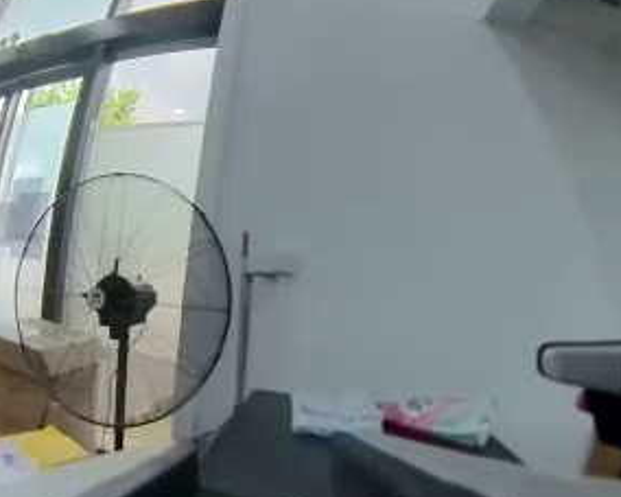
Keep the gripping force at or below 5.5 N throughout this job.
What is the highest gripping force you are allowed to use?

5.5 N

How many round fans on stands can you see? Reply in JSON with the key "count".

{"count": 1}

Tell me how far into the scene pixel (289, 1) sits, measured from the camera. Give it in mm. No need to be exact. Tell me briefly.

The camera's distance to pixel (289, 1) comes out to 1295 millimeters.

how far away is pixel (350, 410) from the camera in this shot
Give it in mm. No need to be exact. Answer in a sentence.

Seen from the camera, pixel (350, 410) lies at a depth of 672 millimeters.

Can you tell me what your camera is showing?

A large black-framed fan stands near a tall window beside a plain pale wall, with a dark surface holding a few packages in front.

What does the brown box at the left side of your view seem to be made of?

It seems to be made of cardboard.

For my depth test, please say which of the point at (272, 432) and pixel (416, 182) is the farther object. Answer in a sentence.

In this photo, of the point at (272, 432) and pixel (416, 182), the more distant one is pixel (416, 182).

